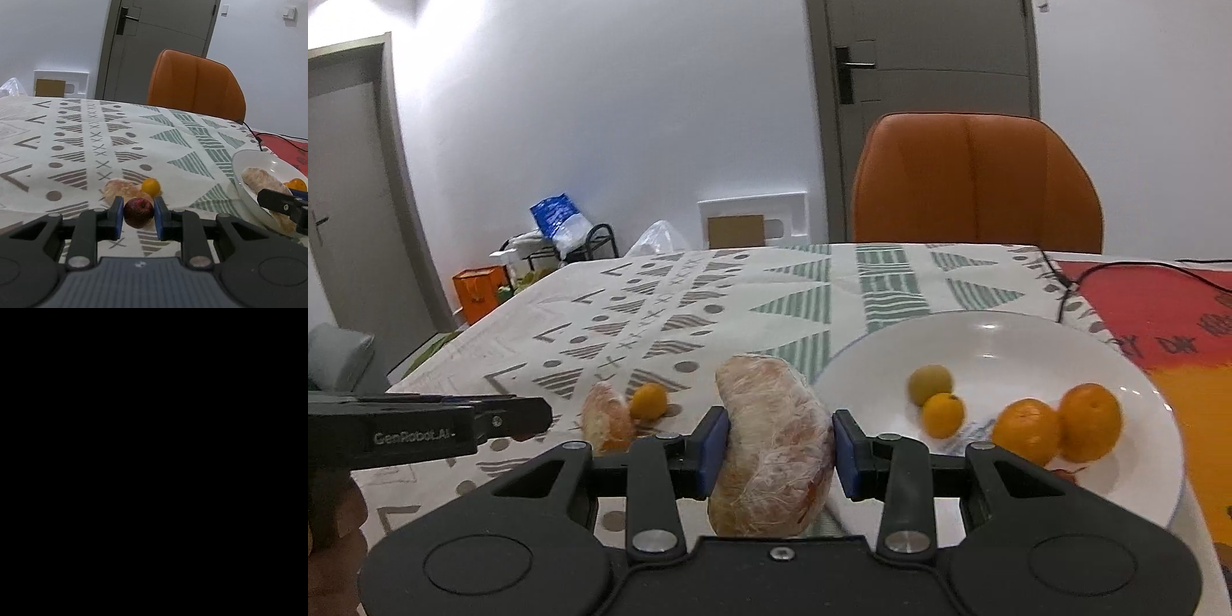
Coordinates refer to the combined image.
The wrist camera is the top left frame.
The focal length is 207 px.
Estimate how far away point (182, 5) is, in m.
1.361
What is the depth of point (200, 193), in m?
0.270
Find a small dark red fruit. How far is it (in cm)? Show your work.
Pixel: (138, 213)
Edges: (138, 197), (138, 228)
Span in the image = 228 − 197 = 31 px
Actual span ≈ 2.0 cm
Depth = focal length × actual span ÷ span in the image = 207 × 2.0 ÷ 31 = 13.4 cm
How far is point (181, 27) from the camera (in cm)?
147.3
